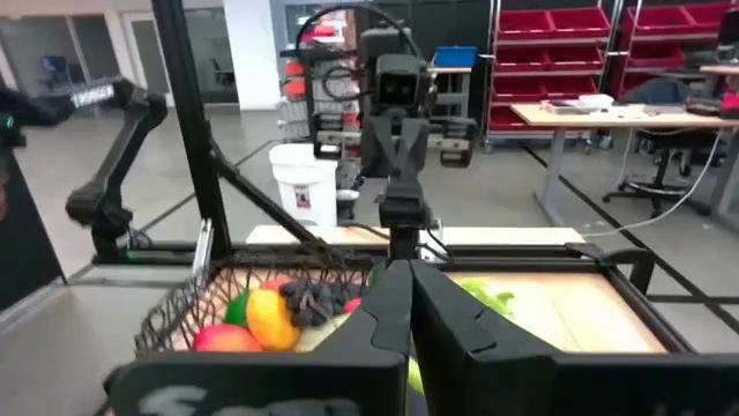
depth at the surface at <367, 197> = 312.6 centimeters
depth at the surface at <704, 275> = 207.2 centimeters
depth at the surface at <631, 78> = 384.3 centimeters
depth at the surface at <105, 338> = 178.6 centimeters
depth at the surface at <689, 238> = 243.7 centimeters
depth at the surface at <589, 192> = 318.5 centimeters
